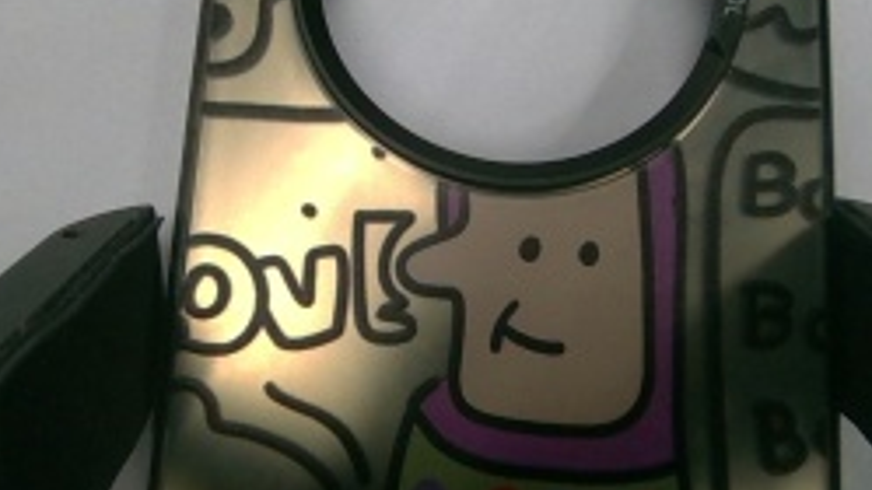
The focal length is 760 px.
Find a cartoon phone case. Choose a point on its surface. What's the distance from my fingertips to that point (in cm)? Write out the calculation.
Where the fingertips would meet: pixel (471, 246), depth ≈ 11.4 cm
Cartoon phone case: pixel (502, 414), depth ≈ 8.8 cm
Ahead = object depth - fingertip depth = 8.8 - 11.4 = -2.6 cm
Right of the fingertips ≈ 0.1 cm
Down from the fingertips ≈ 1.8 cm
Straight-line distance = √(ahead² + right² + down²) = √((-2.6)² + 0.1² + 1.8²) = 3.2 cm
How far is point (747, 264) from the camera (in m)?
0.089
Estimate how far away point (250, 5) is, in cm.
9.6
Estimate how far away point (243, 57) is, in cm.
9.5
